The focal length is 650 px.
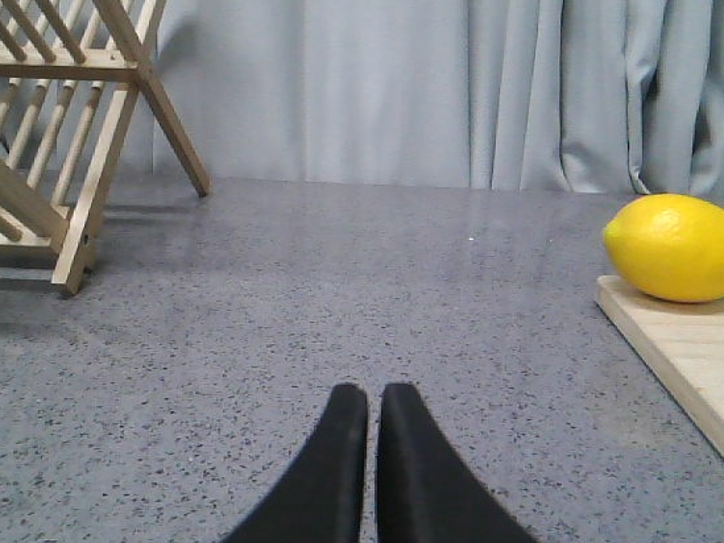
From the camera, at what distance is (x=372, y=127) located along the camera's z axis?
0.76 metres

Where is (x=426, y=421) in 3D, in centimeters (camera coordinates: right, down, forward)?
(1.0, 2.3, 10.0)

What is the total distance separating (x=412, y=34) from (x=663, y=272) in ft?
1.43

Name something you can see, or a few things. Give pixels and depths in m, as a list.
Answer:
- slatted wooden dish rack (33,112): 0.512 m

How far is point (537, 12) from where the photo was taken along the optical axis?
0.68m

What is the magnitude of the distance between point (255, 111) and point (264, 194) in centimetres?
10.9

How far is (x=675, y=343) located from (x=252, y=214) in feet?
1.33

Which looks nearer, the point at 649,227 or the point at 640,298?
the point at 649,227

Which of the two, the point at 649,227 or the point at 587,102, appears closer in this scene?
the point at 649,227

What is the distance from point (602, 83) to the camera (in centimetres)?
70.1

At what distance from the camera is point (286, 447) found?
11.39 inches

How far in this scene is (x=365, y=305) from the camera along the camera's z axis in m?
0.43

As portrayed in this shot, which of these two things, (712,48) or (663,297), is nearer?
(663,297)

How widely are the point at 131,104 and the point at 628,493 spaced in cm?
43.1

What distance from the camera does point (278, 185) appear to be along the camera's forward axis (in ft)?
2.47

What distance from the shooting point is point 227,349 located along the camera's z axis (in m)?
0.37

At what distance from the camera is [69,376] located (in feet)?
1.13

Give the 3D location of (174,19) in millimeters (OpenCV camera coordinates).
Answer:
(-201, -271, 696)
